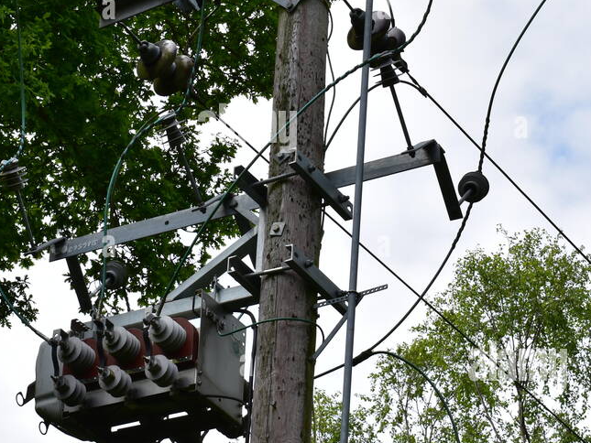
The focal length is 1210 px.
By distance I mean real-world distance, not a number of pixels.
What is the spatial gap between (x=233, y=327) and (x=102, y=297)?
90cm

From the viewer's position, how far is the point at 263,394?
664 cm

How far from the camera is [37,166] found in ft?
52.6

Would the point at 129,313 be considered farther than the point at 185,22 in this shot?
No

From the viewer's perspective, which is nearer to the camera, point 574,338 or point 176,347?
point 176,347

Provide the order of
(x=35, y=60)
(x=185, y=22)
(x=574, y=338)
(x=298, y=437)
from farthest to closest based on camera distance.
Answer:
1. (x=574, y=338)
2. (x=185, y=22)
3. (x=35, y=60)
4. (x=298, y=437)

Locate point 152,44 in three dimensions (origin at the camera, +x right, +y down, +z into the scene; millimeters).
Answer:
(-978, -1213, 8229)

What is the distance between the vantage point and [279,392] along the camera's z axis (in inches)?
260

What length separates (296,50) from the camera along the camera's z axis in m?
7.59

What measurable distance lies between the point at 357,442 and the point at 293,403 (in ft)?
82.5

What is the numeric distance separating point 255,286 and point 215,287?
1.59 feet

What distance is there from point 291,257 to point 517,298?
23974mm

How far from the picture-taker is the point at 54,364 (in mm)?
7595

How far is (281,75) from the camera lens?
7553 mm

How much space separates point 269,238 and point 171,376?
1.03 meters

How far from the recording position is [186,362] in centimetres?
733

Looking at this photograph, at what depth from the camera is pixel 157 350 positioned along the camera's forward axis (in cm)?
737

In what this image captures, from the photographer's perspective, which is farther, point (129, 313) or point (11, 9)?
point (11, 9)

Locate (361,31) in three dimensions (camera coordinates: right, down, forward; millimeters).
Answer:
(460, -1328, 8446)

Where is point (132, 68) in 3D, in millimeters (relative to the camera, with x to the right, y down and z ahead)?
(-2262, -2127, 16677)

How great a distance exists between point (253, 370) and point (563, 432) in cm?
2418

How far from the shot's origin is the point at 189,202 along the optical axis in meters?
17.0

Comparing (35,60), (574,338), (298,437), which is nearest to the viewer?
(298,437)
